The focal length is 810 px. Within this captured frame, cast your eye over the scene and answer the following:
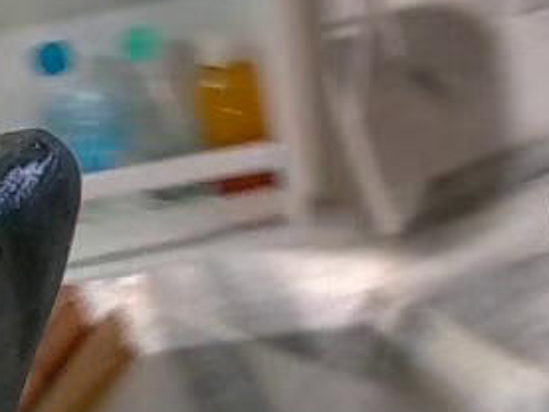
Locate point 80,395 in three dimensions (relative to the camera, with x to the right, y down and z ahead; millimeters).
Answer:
(-223, 215, 927)

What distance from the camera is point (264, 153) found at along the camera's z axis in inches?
25.87

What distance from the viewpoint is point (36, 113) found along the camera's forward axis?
67.8 cm

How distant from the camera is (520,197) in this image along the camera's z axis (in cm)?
110.6

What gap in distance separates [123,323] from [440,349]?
1.242 feet

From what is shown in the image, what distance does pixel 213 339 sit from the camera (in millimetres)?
991

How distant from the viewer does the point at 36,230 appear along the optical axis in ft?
0.270

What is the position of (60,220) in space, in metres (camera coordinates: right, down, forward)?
(-0.024, 0.002, 0.089)

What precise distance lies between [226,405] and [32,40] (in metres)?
0.497

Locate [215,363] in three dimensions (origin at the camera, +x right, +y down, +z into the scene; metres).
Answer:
(-0.072, 0.187, 0.972)

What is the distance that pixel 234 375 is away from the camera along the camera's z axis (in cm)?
95.9

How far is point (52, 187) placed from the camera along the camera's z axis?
0.280ft

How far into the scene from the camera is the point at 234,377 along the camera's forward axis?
95.7cm

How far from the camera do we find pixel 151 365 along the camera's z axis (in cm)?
97.7
